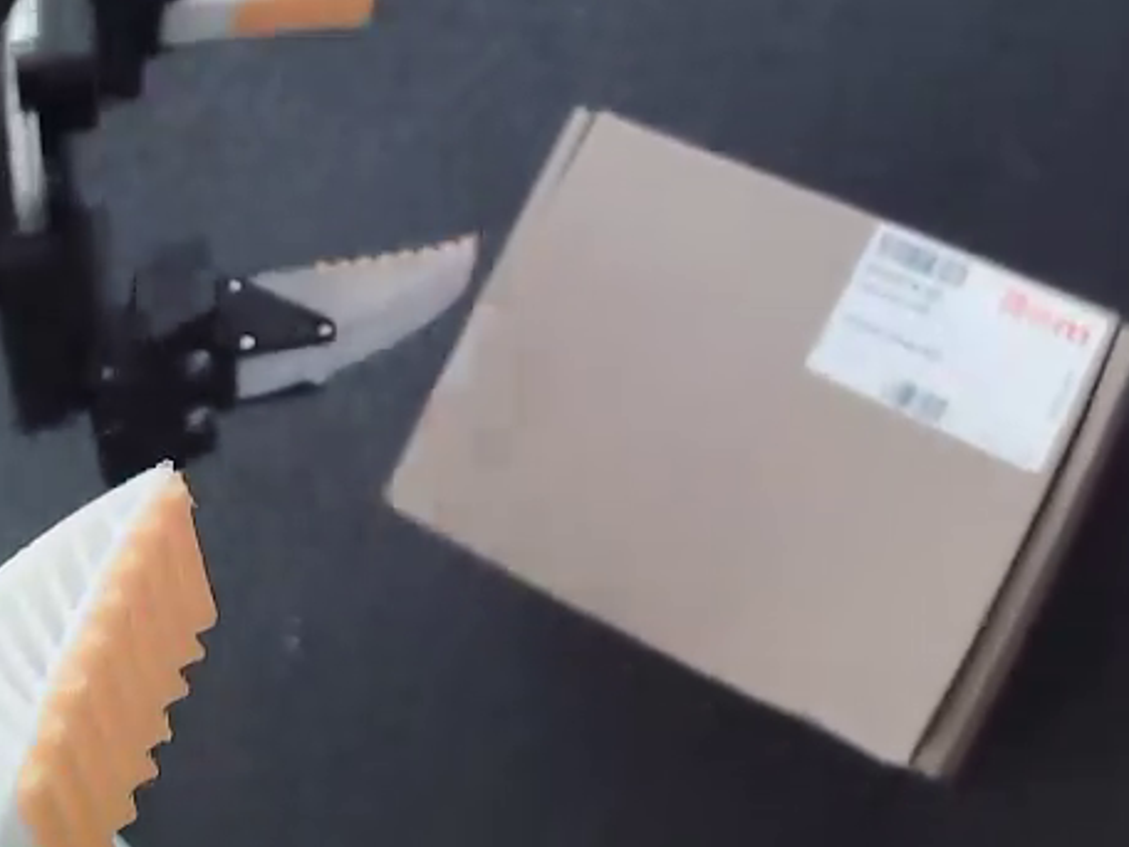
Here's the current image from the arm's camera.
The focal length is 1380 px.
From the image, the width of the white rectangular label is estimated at 45 millimeters.
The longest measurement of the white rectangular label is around 68 millimeters.
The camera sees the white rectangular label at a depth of 346 millimeters.
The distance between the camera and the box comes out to 355 millimeters.
